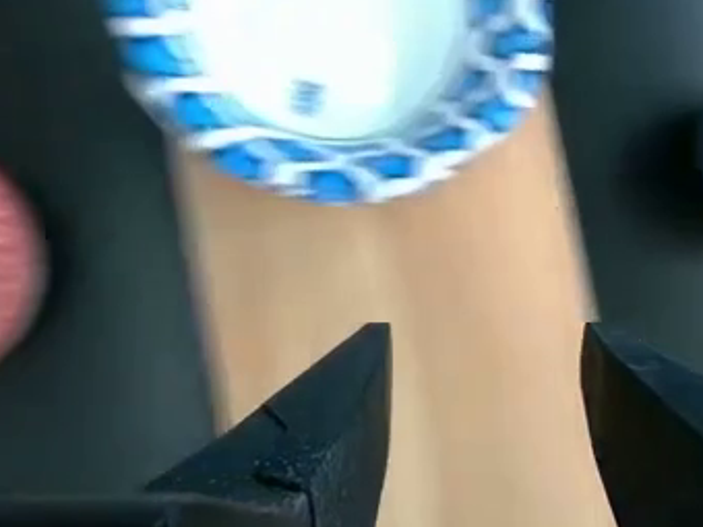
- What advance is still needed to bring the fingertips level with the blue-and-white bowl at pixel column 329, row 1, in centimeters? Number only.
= 25.1
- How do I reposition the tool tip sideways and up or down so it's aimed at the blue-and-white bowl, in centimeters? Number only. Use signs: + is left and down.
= [+6.5, -5.3]
